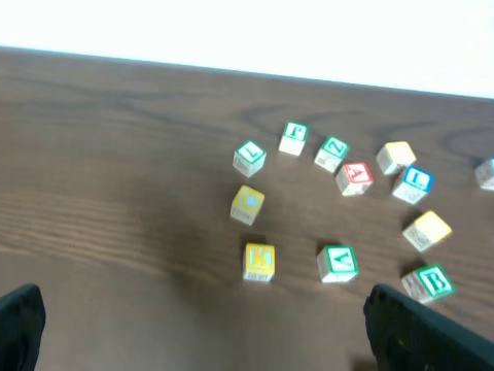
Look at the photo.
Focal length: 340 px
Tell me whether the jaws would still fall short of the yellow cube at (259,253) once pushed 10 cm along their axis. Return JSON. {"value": true}
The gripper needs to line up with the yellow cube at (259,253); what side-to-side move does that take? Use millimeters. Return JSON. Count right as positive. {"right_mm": 61}
